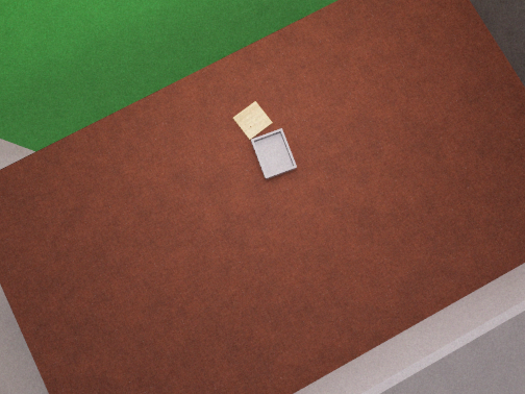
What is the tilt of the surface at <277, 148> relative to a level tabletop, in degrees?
Approx. 0°.

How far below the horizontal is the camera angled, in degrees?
Approx. 84°.

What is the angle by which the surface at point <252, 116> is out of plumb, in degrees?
Approx. 90°.

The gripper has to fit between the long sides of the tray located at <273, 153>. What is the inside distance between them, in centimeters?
Approx. 8 centimeters.

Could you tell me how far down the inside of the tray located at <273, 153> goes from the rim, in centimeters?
Approx. 2 centimeters.

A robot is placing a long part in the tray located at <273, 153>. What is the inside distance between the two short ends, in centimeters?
Approx. 11 centimeters.

